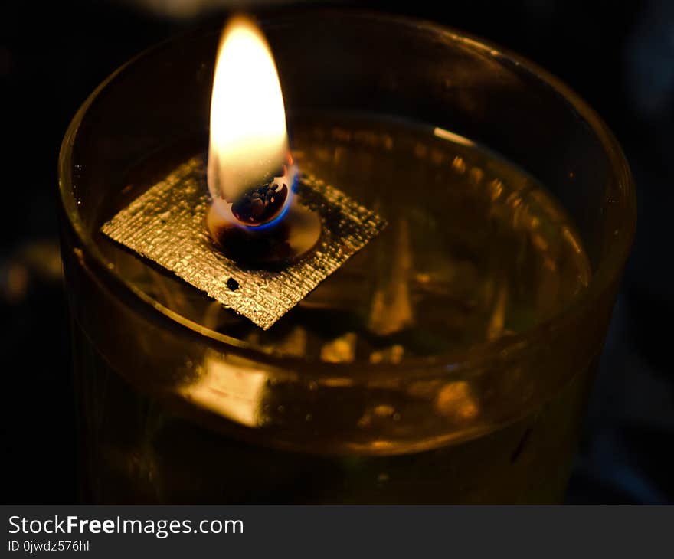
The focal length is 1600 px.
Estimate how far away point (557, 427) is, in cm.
20.3
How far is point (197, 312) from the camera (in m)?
0.21
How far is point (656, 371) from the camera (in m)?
0.27
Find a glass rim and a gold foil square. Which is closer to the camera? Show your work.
Glass rim: at (375, 371), depth ≈ 17.7 cm
Gold foil square: at (209, 269), depth ≈ 20.2 cm
Depths: 17.7 < 20.2
Closer to the camera: glass rim
